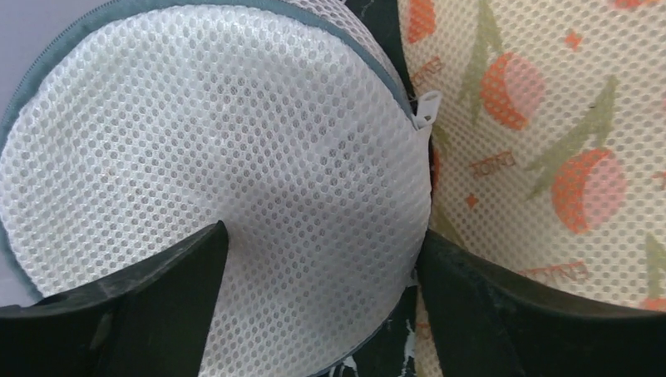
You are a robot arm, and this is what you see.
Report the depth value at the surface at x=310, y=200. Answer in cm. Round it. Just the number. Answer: 13
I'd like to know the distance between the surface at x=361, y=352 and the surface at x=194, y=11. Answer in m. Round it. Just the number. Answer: 0.19
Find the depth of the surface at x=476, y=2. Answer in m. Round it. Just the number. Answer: 0.14
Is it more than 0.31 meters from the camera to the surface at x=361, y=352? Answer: No.
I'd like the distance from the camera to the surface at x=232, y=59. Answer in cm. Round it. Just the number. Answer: 12
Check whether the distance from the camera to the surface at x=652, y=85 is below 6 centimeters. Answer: No.
